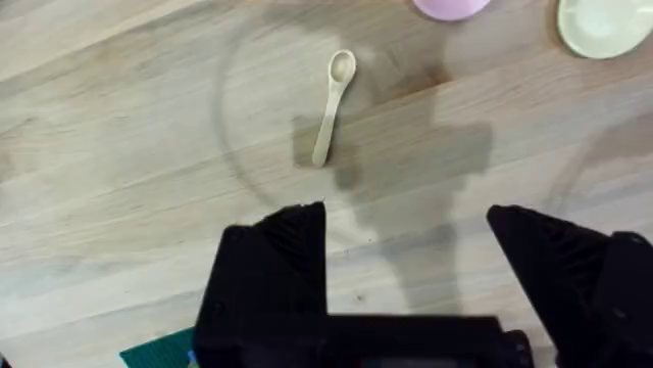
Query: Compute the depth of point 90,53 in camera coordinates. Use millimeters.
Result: approximately 356 millimeters
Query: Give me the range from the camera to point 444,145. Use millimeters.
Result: approximately 358 millimeters
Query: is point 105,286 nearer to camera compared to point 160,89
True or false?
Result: false
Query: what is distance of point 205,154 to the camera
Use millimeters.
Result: approximately 379 millimeters
